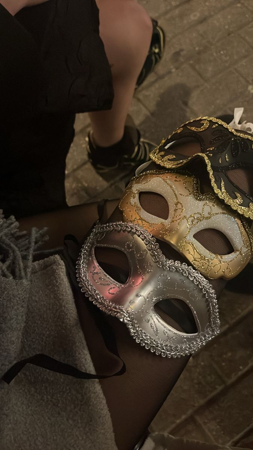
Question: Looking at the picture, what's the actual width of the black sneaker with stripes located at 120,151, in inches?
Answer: The black sneaker with stripes located at 120,151 is roughly 4.7 in across.

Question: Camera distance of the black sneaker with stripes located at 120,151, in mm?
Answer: The black sneaker with stripes located at 120,151 is at a depth of 1361 mm.

